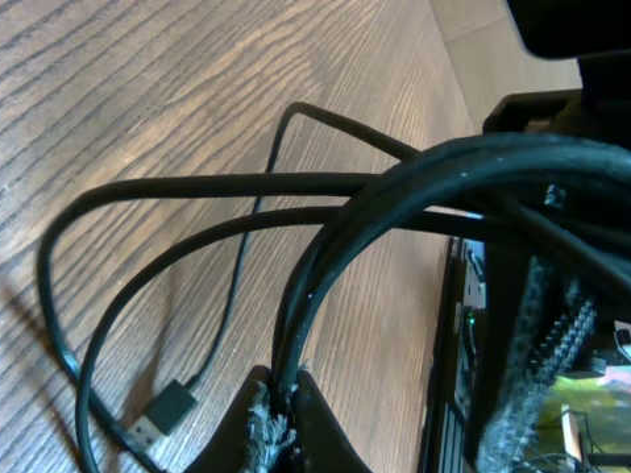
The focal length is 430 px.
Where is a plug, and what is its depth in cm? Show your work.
Pixel: (170, 407)
Edges: (149, 404), (175, 427)
Size in pixels = √((175 − 149)² + (427 − 404)²) = 35 px
Real size ≈ 1.4 cm
Distance = focal length × real size ÷ size in pixels = 430 × 1.4 ÷ 35 = 17.2 cm
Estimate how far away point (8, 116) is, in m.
0.157
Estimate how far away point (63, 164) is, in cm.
17.1
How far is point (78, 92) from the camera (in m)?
0.182
